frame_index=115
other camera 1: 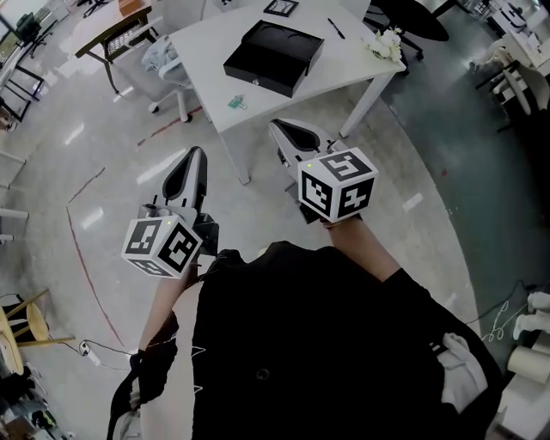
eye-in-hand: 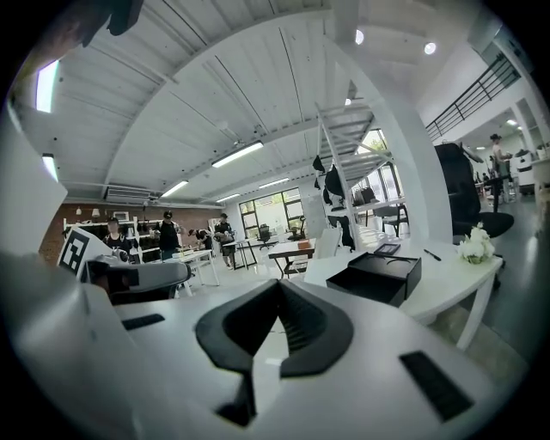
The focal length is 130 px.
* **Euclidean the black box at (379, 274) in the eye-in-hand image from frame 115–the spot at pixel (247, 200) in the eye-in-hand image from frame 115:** 4.6 m.
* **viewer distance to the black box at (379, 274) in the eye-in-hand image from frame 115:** 0.3 m.
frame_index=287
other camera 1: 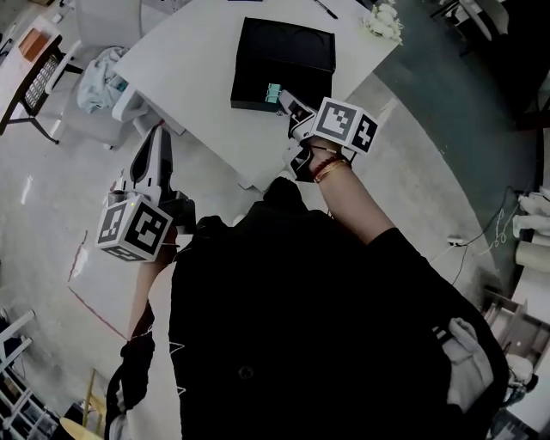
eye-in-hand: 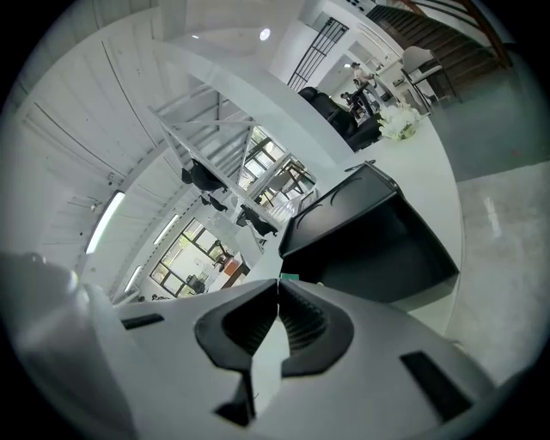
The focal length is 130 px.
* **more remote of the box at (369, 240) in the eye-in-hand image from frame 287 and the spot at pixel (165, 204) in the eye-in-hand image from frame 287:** The spot at pixel (165, 204) in the eye-in-hand image from frame 287.
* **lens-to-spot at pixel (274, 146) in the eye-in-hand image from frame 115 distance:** 3.0 m.
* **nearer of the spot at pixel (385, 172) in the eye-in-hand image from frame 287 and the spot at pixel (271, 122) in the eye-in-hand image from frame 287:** The spot at pixel (385, 172) in the eye-in-hand image from frame 287.
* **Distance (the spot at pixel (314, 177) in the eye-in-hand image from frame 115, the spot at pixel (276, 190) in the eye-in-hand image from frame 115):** 1.5 m.
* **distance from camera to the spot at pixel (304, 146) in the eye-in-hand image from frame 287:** 0.7 m.
